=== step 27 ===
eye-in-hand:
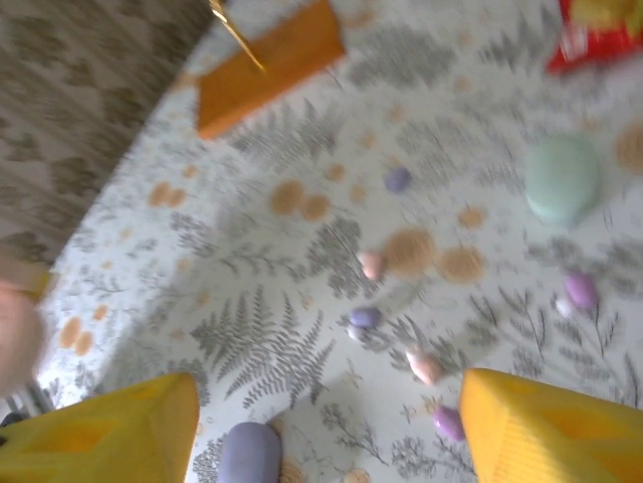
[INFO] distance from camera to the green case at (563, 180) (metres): 0.24
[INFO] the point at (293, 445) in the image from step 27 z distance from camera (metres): 0.29
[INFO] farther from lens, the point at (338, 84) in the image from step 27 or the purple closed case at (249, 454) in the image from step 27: point at (338, 84) in the image from step 27
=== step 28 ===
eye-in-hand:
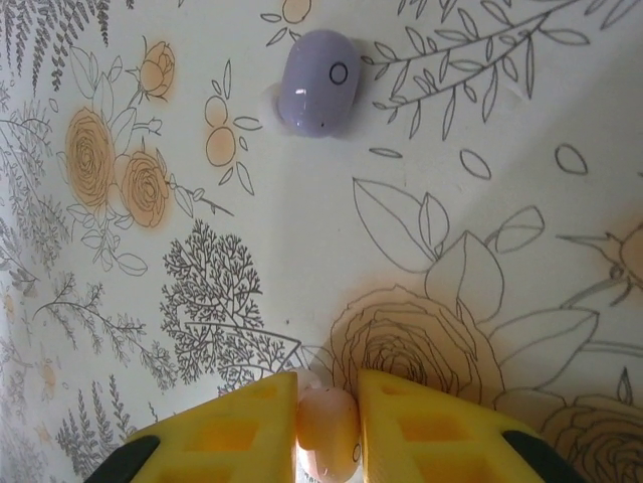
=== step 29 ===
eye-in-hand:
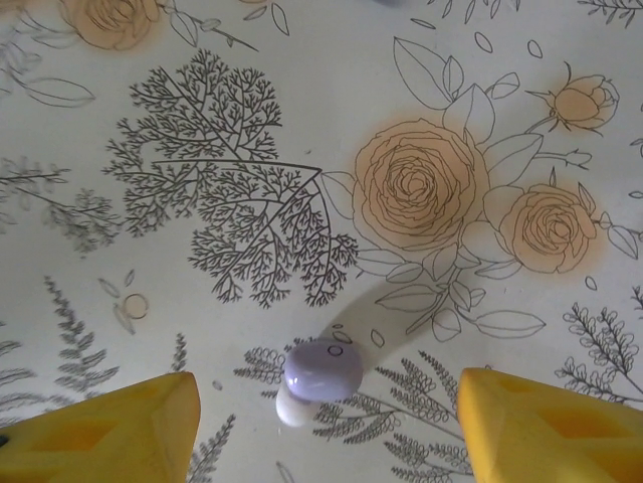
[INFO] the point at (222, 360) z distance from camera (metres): 0.12
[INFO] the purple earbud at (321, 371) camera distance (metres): 0.10
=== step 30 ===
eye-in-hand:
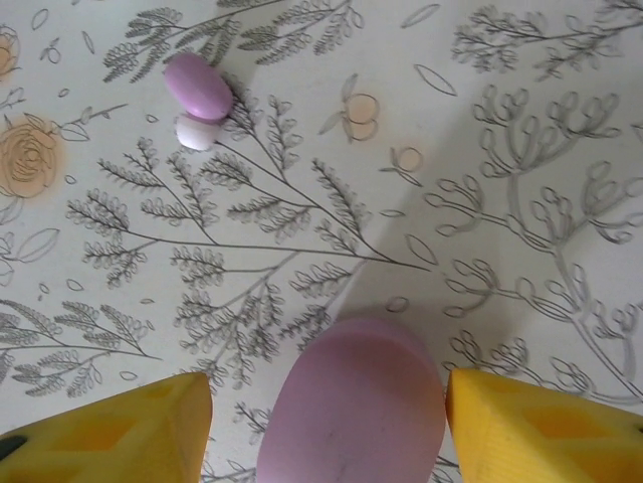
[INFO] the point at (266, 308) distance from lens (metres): 0.12
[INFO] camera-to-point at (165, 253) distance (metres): 0.13
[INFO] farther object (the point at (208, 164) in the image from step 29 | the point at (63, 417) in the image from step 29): point at (208, 164) in the image from step 29
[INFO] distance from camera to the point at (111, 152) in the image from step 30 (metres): 0.13
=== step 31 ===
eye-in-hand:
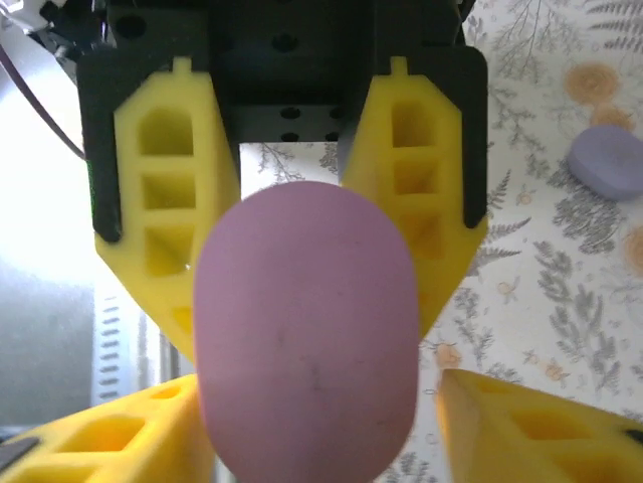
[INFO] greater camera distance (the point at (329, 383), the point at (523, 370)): point at (523, 370)
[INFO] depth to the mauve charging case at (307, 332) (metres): 0.07
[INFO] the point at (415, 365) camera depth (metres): 0.07
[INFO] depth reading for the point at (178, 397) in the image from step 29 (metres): 0.08
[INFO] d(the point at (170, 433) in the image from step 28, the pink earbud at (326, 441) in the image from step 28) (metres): 0.04
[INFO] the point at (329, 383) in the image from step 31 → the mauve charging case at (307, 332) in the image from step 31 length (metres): 0.01
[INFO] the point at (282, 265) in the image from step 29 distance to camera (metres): 0.12
